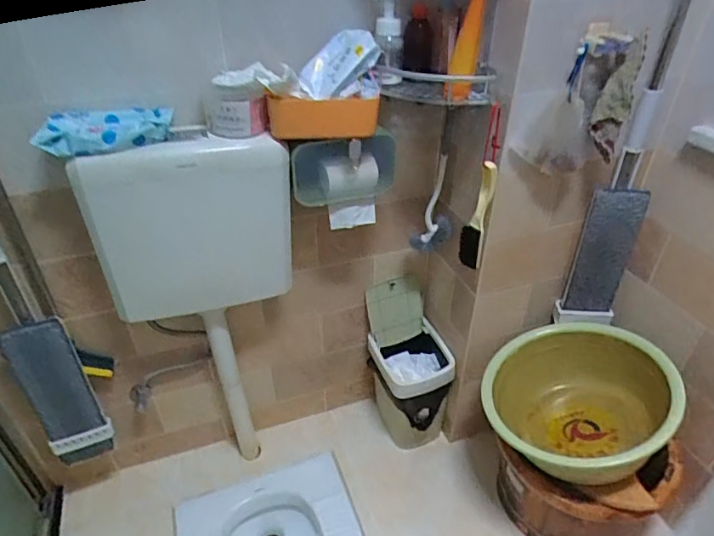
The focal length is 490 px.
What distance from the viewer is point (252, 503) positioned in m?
1.350

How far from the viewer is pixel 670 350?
1.167 m

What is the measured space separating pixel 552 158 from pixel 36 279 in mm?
1055

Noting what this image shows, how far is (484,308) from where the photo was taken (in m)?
1.197

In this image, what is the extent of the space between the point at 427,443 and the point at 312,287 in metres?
0.616

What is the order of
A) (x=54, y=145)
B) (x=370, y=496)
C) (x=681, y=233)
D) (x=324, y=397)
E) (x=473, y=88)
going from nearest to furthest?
(x=54, y=145) → (x=473, y=88) → (x=681, y=233) → (x=370, y=496) → (x=324, y=397)

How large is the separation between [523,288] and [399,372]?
403mm

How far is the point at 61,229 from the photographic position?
0.976m

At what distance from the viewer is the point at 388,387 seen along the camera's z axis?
1298 mm

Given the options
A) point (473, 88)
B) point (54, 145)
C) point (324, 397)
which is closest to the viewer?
point (54, 145)

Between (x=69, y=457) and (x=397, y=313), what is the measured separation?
0.877 metres

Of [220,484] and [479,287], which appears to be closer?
[479,287]

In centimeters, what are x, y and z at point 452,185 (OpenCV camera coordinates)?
(20.3, -17.4, 105.2)

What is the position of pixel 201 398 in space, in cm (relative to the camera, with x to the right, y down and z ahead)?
(-41.7, 35.1, 133.1)

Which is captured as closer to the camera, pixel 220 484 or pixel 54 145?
pixel 54 145

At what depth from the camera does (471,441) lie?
146.4cm

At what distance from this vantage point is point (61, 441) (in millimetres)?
1136

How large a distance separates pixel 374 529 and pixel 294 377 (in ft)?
1.470

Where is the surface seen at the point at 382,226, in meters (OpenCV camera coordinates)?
(0.065, -0.103, 1.238)

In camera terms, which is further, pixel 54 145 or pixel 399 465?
pixel 399 465

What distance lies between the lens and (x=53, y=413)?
3.586 ft

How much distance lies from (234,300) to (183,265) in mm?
139

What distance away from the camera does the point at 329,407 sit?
1529 mm
